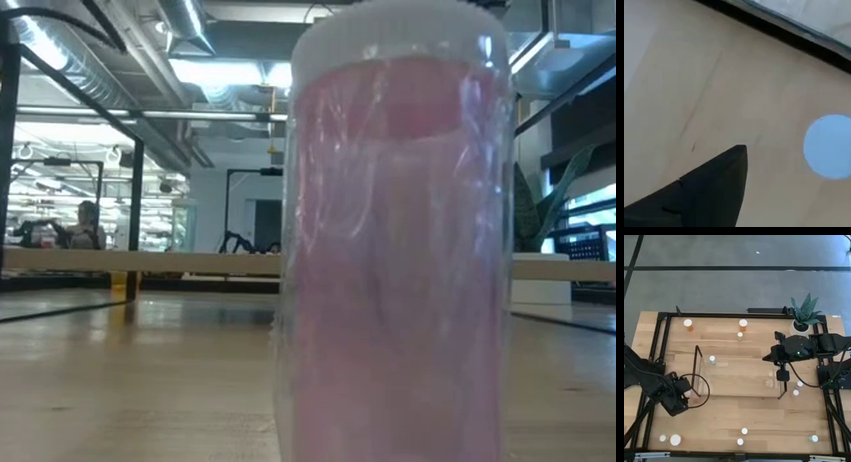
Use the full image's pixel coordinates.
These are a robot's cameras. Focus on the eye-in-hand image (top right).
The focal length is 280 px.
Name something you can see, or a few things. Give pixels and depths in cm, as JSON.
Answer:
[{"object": "white cap", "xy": [835, 146], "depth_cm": 10.6}]

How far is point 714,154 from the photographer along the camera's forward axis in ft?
0.607

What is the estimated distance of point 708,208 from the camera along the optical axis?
7.4 centimetres

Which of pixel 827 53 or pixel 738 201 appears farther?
pixel 827 53

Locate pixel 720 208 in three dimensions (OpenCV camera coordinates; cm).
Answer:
(-0.5, 2.7, 8.1)

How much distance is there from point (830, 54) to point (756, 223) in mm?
116

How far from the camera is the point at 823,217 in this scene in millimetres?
166

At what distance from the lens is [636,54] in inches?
7.85

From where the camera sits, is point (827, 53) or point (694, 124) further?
point (694, 124)

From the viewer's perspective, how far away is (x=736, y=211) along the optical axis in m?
0.097

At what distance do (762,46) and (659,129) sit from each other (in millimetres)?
85

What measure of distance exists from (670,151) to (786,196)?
0.080m

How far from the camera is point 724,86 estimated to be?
0.604 ft

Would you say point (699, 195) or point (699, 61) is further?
point (699, 61)

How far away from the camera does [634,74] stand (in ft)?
0.654

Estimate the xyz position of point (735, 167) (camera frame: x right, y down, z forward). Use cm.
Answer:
(0.0, 1.7, 9.2)

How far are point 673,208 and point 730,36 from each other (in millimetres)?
140

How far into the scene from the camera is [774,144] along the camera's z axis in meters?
0.175
